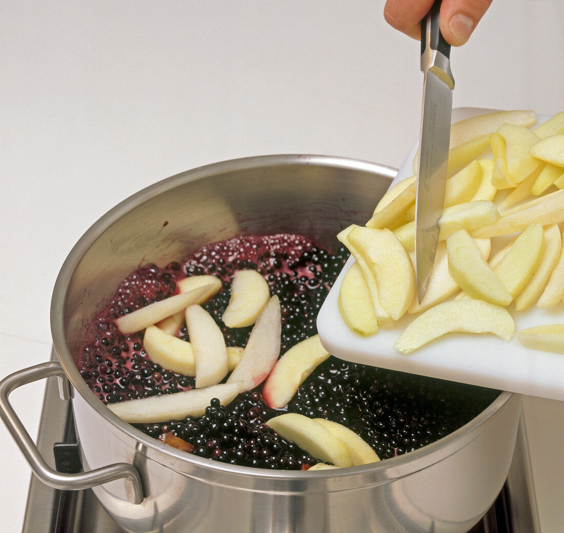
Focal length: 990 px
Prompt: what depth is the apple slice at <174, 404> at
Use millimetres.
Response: The distance between the lens and the apple slice at <174, 404> is 530 millimeters.

